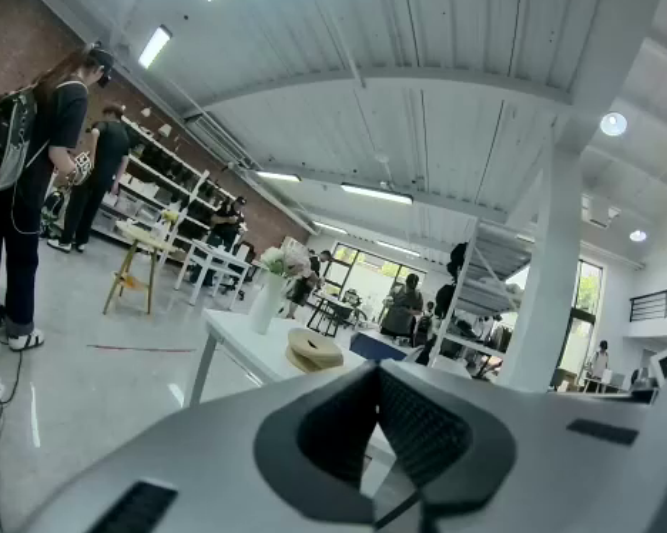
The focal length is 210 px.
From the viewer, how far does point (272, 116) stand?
9.102ft

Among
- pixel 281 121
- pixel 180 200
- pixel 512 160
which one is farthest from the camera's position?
pixel 180 200

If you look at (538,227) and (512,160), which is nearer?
(538,227)

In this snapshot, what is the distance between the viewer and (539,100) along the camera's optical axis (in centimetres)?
80.2

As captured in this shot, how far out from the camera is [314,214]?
4.997 m

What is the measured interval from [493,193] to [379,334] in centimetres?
244.9

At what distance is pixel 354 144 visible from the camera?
269.3cm

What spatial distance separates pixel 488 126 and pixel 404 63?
953 mm

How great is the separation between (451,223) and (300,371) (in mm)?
3735

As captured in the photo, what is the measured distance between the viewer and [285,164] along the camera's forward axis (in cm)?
421.8

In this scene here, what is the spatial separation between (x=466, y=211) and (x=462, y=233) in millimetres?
1112

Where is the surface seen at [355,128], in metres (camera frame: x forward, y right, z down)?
(2.380, 0.228, -1.718)

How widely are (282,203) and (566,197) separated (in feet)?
16.788

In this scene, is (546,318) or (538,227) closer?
(546,318)

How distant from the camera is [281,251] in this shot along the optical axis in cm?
80.6

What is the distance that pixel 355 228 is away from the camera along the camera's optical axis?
4.736 m

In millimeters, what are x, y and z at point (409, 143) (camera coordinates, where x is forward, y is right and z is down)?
(2179, 857, -1456)

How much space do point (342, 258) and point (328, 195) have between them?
1454 millimetres

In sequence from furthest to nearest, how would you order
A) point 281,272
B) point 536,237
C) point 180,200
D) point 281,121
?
1. point 180,200
2. point 281,121
3. point 536,237
4. point 281,272

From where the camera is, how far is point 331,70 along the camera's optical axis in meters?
1.667

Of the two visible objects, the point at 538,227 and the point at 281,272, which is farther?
the point at 538,227

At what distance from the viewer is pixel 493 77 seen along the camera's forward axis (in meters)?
0.953

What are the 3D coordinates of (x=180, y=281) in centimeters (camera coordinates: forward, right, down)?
(284.3, -219.1, 22.9)
